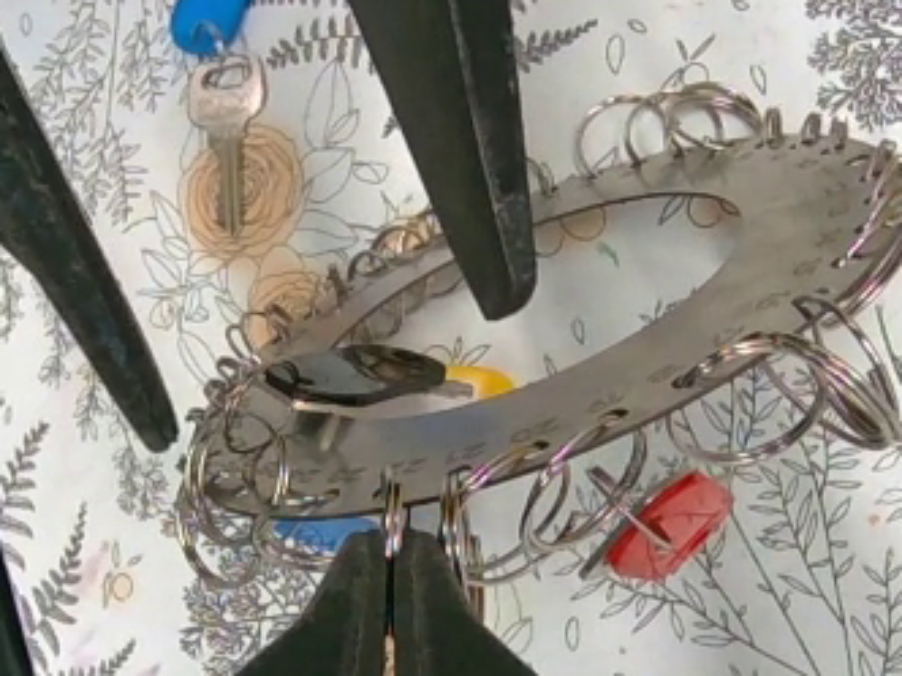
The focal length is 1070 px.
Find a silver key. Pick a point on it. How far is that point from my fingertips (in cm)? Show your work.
Where the fingertips would meet: pixel (393, 559), depth ≈ 14.9 cm
Silver key: pixel (229, 90), depth ≈ 30.5 cm
Forward = object depth − fingertip depth = 30.5 − 14.9 = 15.6 cm
Right of the fingertips ≈ -4.8 cm
Down from the fingertips ≈ -11.4 cm
Distance = √(forward² + right² + down²) = √(15.6² + (-4.8)² + (-11.4)²) = 19.9 cm
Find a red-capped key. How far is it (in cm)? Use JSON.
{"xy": [658, 533], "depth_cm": 22.4}
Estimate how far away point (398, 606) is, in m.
0.113
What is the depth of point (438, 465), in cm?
15.3
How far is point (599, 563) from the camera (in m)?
0.245
